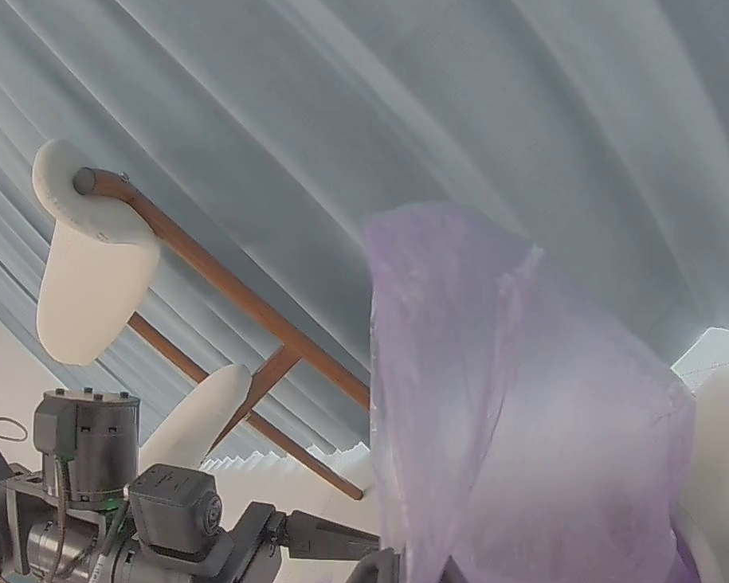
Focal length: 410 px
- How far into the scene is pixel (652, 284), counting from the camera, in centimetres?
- 44.1 cm
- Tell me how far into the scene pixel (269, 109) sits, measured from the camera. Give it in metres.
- 0.501 m
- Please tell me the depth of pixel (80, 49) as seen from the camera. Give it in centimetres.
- 57.7 cm
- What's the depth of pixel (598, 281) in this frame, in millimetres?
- 441 mm
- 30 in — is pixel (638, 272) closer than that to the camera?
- Yes
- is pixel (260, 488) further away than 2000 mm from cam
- No
